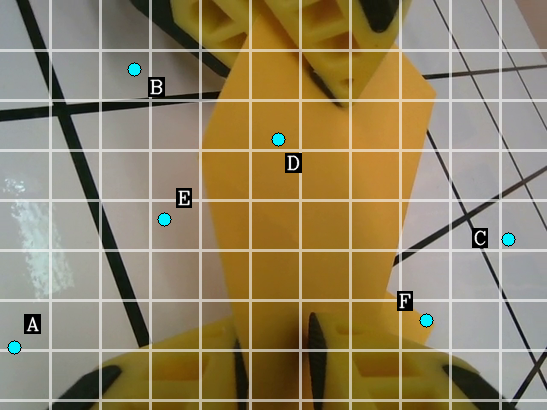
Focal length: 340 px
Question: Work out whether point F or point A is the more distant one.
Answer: Point F, by depth.

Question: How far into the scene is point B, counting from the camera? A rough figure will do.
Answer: Around 13 centimetres.

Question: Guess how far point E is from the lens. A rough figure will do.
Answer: The camera is 12 centimetres from point E.

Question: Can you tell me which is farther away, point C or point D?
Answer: Point C is more distant.

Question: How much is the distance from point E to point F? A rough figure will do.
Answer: Close to 14 centimetres.

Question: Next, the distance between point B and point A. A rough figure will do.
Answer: Somewhere around 10 centimetres.

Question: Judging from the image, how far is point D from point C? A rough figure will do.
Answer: I get 22 centimetres.

